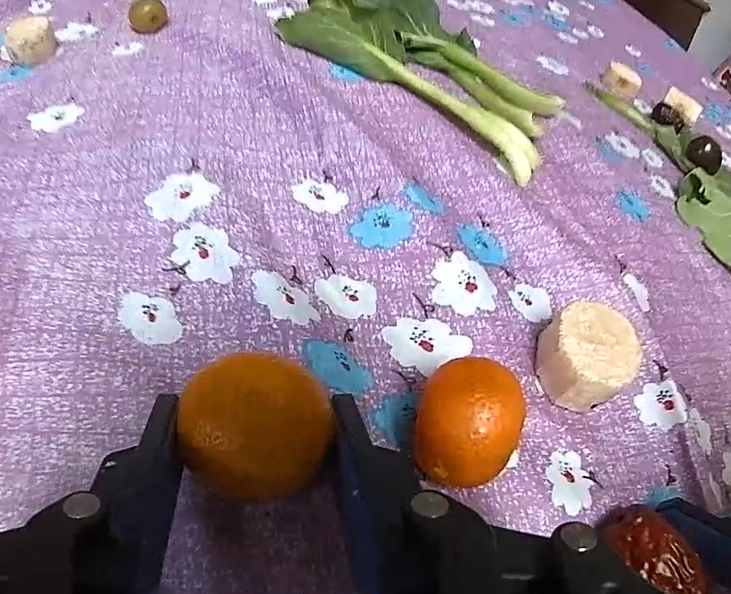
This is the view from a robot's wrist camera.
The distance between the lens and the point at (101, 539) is 6.8 centimetres.
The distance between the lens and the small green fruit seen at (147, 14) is 24.0 centimetres.
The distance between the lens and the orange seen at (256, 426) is 9.8 centimetres.
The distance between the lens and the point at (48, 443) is 11.2 centimetres.
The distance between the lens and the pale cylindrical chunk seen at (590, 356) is 14.3 centimetres.
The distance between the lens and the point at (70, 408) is 11.9 centimetres.
